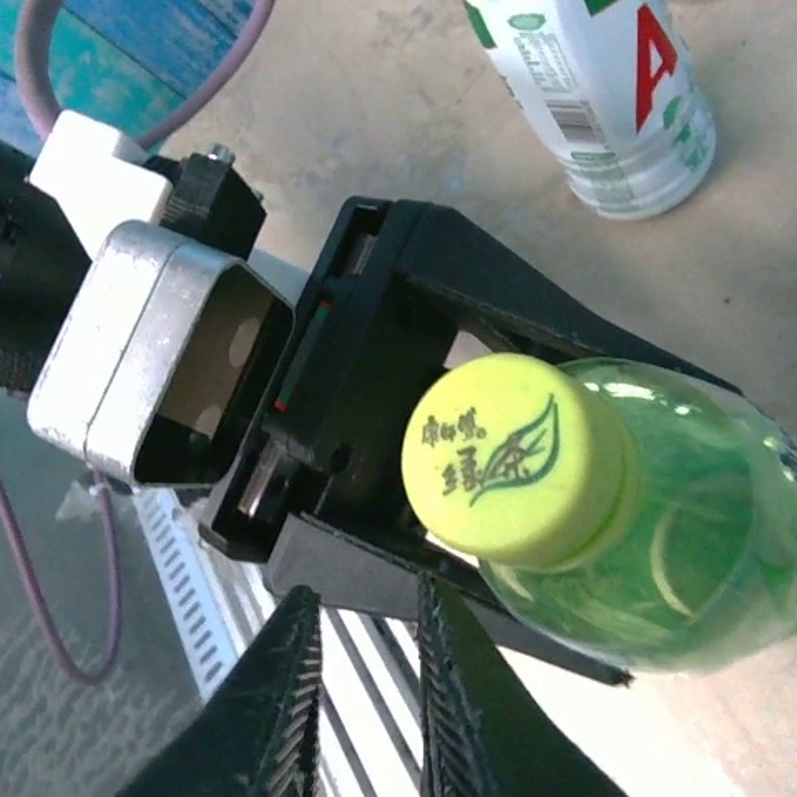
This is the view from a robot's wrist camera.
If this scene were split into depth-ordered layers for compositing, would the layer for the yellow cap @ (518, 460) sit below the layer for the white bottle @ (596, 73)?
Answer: No.
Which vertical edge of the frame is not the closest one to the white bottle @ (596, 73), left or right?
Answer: Left.
